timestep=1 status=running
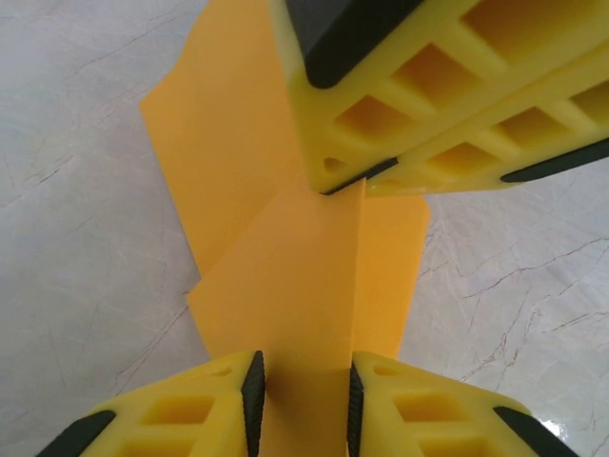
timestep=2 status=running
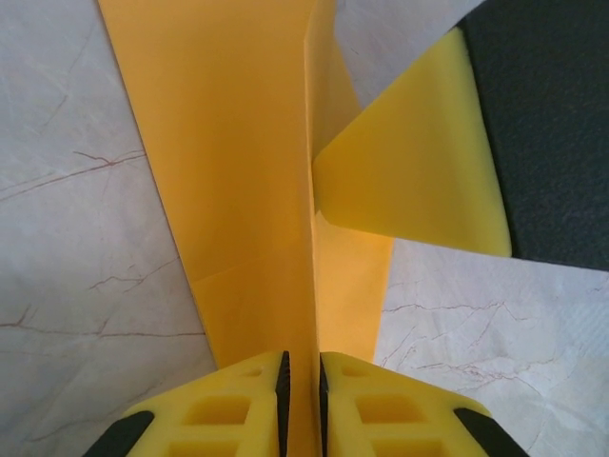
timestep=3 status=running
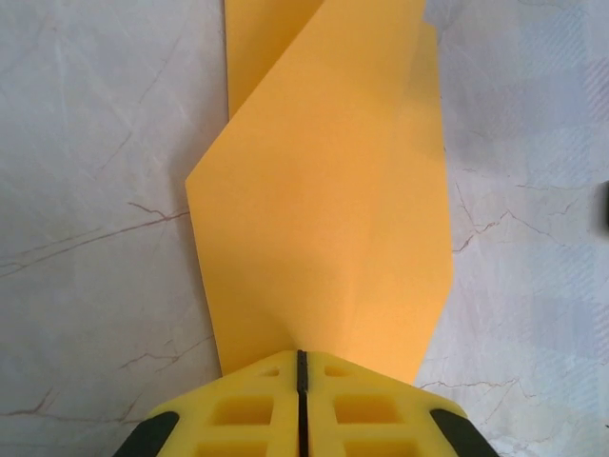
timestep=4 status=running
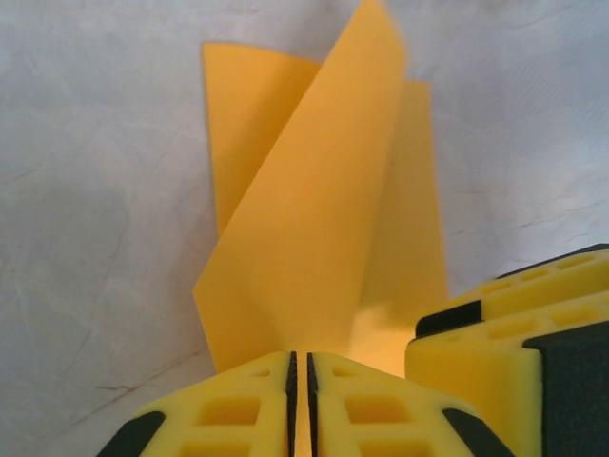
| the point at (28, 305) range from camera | 79 mm |
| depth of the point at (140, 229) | 92 mm |
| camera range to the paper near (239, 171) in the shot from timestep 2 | 110 mm |
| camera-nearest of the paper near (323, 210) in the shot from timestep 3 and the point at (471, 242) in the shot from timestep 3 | the paper near (323, 210) in the shot from timestep 3 |
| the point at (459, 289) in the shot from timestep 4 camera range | 158 mm |
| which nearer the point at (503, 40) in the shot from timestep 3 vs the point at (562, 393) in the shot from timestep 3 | the point at (503, 40) in the shot from timestep 3 |
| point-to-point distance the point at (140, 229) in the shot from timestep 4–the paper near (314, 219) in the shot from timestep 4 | 51 mm |
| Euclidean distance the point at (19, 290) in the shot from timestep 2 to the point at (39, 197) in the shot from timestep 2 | 20 mm |
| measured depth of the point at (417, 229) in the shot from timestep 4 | 145 mm |
